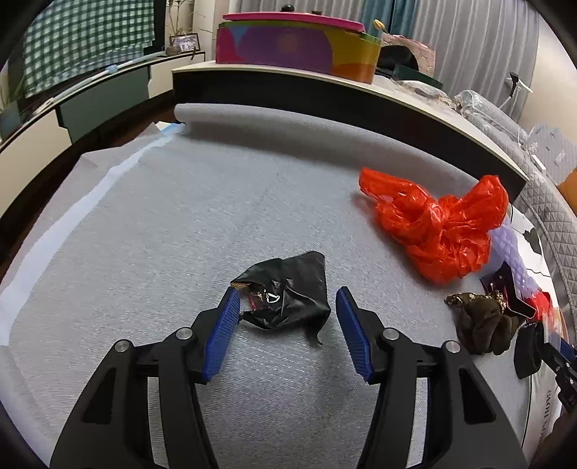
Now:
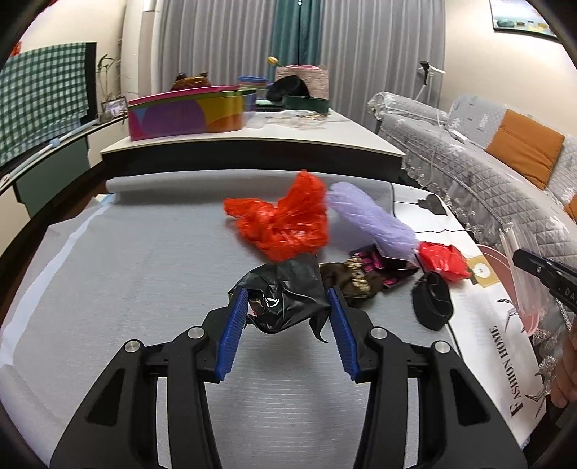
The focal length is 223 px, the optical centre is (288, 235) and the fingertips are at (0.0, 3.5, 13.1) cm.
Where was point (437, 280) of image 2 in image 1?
[540, 330]
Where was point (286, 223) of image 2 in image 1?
[459, 234]
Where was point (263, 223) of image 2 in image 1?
[436, 226]
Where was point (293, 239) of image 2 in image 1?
[461, 258]
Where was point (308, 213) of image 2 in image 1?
[483, 230]
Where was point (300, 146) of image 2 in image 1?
[436, 125]
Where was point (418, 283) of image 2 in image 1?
[521, 329]
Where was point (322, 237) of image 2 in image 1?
[484, 263]
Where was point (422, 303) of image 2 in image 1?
[526, 352]
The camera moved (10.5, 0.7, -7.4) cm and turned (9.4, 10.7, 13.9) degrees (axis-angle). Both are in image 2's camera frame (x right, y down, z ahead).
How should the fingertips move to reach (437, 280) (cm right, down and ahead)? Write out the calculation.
In image 1: (540, 330)
Lens distortion: too large to triangulate
Estimated depth ≈ 20.5 cm
Right of the camera ≈ 16.7 cm
Down from the camera ≈ 5.1 cm
From the fingertips = (right, down, depth) − fingertips = (16.7, 5.1, 20.5) − (0.0, 3.5, 13.1) = (16.7, 1.6, 7.4) cm
Between the fingers? no
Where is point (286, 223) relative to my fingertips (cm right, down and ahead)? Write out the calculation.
In image 1: (459, 234)
Lens distortion: too large to triangulate
Estimated depth ≈ 22.9 cm
Right of the camera = (x − centre x) × depth / focal length = (286 − 288) × 22.9 / 223 = -0.2 cm
Down from the camera = (y − centre y) × depth / focal length = (223 − 235) × 22.9 / 223 = -1.2 cm
From the fingertips = (right, down, depth) − fingertips = (-0.2, -1.2, 22.9) − (0.0, 3.5, 13.1) = (-0.2, -4.7, 9.8) cm
Between the fingers? no
